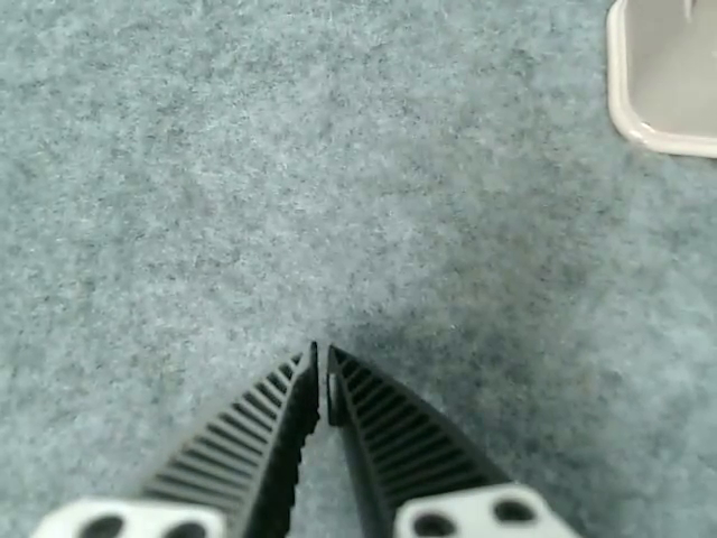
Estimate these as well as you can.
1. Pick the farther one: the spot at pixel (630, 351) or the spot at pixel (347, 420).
spot at pixel (630, 351)
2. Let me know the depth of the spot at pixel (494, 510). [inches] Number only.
2.9
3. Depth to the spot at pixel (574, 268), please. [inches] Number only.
6.2
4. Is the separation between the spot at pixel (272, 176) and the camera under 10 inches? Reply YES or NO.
YES
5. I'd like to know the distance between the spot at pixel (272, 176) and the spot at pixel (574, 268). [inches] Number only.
4.0
